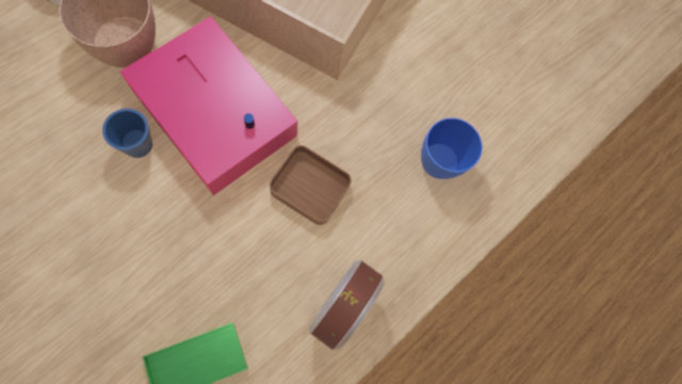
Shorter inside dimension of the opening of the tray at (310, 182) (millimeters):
60
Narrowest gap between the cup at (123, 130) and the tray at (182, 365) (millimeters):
196
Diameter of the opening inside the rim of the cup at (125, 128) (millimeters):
39
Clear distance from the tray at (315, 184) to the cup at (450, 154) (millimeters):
80
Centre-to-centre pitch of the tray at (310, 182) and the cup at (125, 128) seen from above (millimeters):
193
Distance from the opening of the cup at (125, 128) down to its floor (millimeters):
37
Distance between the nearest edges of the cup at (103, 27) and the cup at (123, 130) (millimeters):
60
